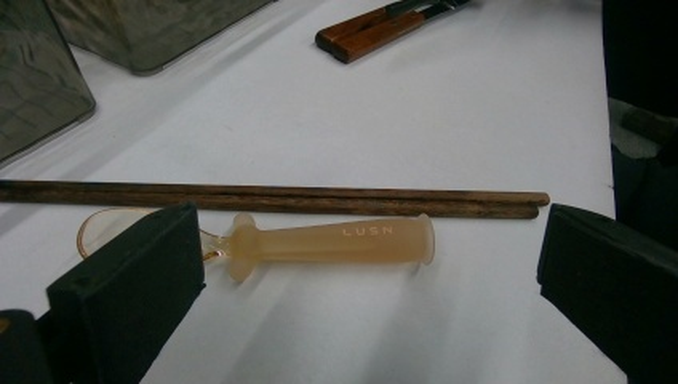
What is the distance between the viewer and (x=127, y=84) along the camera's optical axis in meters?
0.197

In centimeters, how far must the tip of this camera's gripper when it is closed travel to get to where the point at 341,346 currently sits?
5.0

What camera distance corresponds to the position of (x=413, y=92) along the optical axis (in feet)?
0.747

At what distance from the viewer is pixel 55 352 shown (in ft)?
0.170

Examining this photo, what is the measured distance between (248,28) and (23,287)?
0.205m

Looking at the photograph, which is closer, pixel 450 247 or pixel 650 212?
pixel 450 247

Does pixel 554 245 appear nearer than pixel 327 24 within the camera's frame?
Yes

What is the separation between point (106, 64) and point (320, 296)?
18.9 cm

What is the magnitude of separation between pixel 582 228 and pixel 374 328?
8.1 centimetres

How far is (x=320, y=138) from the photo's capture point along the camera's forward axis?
0.621ft

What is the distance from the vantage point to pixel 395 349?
12.6 centimetres

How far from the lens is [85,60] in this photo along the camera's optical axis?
0.672 feet

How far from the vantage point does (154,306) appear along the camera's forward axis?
2.59 inches

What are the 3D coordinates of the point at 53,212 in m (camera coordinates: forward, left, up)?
(0.142, 0.118, -0.008)

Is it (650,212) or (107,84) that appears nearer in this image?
(107,84)

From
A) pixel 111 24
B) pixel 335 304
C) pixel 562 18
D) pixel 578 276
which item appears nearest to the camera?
pixel 578 276

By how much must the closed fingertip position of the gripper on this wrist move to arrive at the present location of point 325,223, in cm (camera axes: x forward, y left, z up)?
(4.2, 1.6, -0.6)

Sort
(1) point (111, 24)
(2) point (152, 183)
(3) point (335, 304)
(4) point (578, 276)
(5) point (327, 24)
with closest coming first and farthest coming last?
(4) point (578, 276) → (3) point (335, 304) → (2) point (152, 183) → (1) point (111, 24) → (5) point (327, 24)

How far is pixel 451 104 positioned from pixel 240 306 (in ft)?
0.579

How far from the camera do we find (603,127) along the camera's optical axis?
23.1 centimetres

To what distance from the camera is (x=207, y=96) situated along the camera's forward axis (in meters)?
0.198

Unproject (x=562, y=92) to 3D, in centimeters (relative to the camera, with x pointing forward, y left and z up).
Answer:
(25.3, -16.4, 7.4)

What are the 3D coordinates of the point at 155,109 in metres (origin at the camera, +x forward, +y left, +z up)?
(0.187, 0.099, 0.045)

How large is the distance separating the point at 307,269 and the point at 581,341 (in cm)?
11.2

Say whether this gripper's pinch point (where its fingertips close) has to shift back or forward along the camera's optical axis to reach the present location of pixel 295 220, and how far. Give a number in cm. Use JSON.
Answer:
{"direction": "forward", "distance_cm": 4.1}

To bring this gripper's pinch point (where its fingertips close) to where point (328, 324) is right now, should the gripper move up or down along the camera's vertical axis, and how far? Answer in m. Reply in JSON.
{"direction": "down", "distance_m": 0.041}

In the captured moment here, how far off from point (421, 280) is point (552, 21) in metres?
0.324
